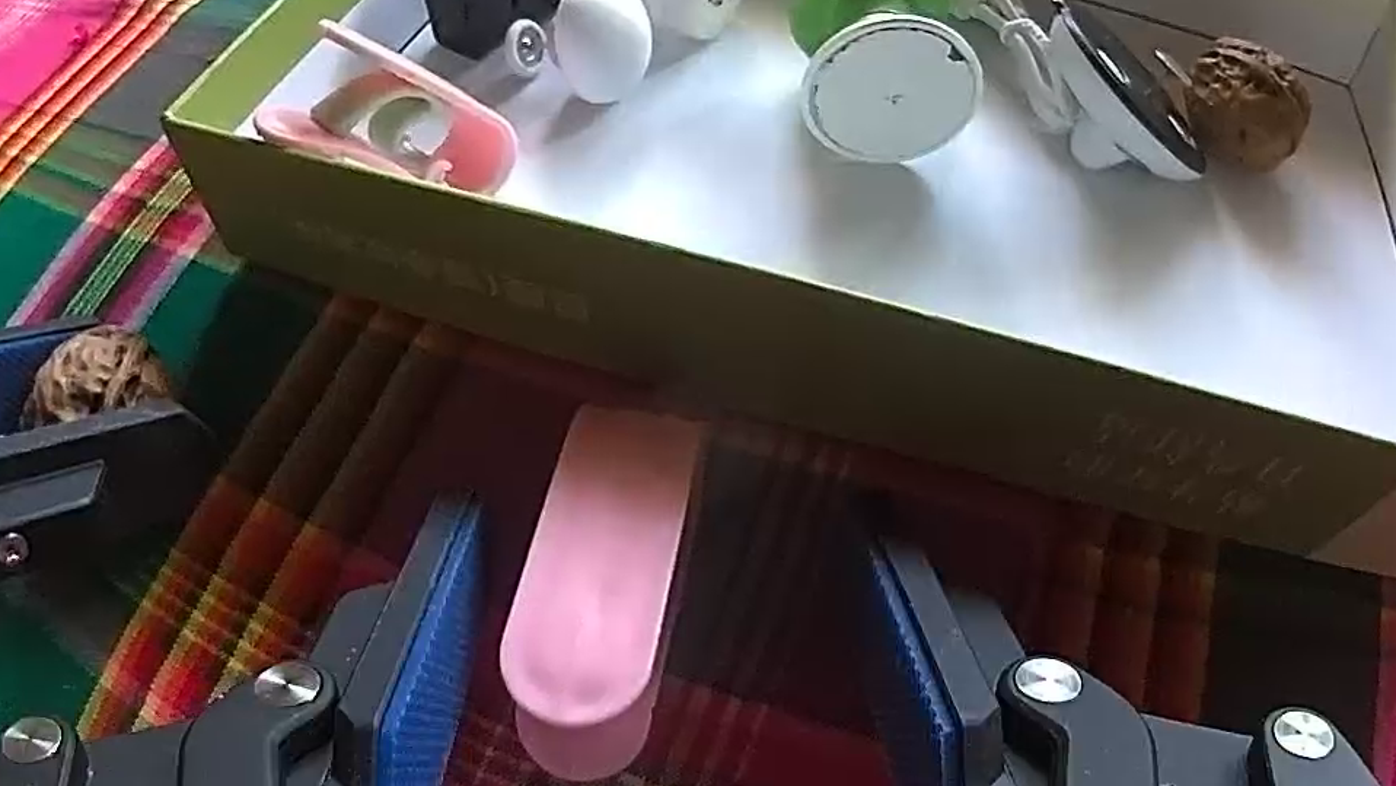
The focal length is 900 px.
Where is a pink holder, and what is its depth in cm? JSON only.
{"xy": [602, 560], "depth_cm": 10.3}
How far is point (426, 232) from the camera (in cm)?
12.9
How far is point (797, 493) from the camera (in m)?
0.131
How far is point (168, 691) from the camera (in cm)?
11.3
